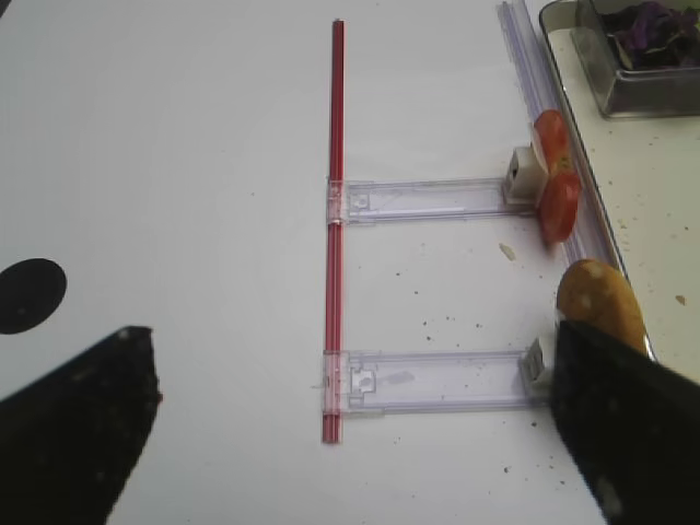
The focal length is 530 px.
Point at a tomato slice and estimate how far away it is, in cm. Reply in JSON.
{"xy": [558, 210], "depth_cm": 32.5}
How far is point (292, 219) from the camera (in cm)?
37.3
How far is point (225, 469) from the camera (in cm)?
29.3
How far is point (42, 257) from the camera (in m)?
0.367
